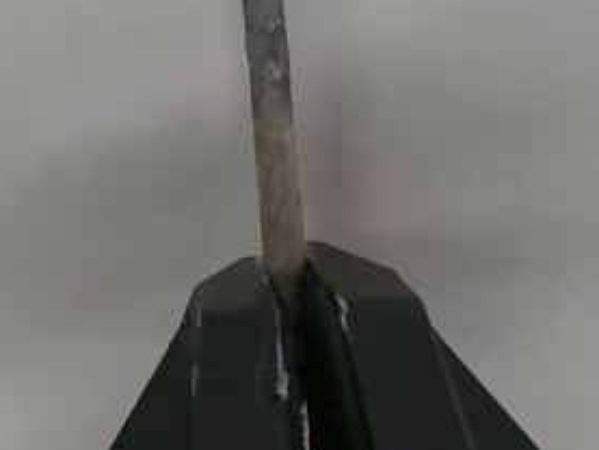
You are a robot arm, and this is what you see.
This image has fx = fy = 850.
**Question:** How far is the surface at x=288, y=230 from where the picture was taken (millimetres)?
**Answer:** Estimated at 93 millimetres.

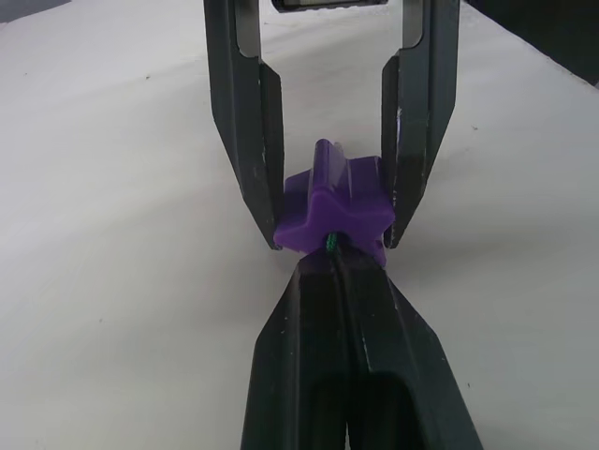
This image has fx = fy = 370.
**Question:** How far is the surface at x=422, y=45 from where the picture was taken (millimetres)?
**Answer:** Estimated at 83 millimetres.

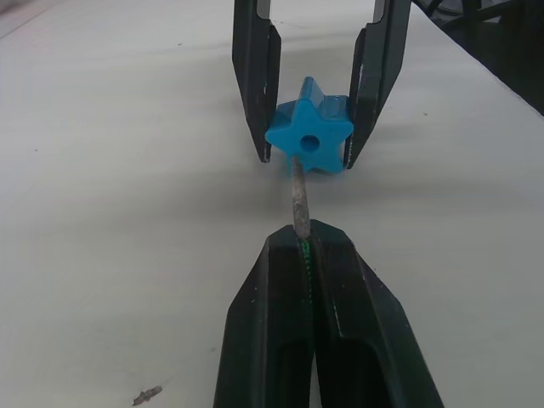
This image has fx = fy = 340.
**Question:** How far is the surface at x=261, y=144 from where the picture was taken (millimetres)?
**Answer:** Estimated at 133 millimetres.

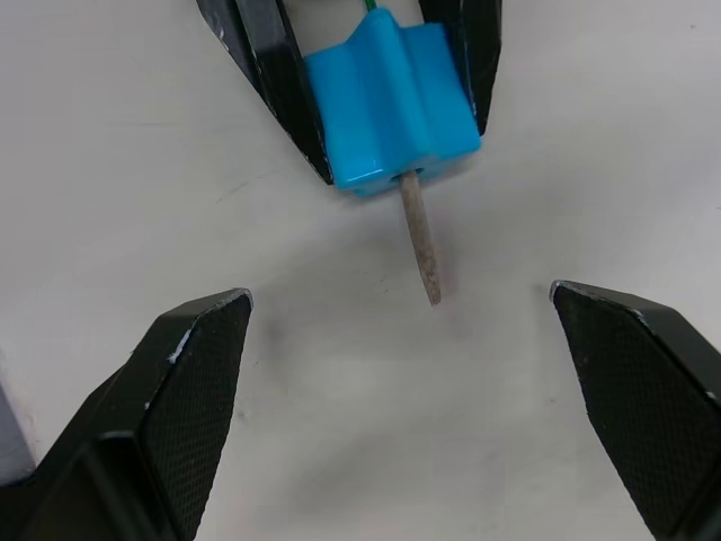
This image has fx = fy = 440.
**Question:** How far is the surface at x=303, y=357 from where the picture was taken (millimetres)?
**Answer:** Estimated at 112 millimetres.

